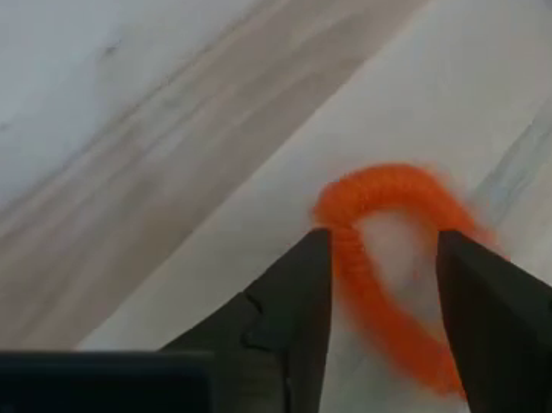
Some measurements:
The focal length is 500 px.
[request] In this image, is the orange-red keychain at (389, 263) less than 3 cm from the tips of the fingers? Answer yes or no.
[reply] Yes
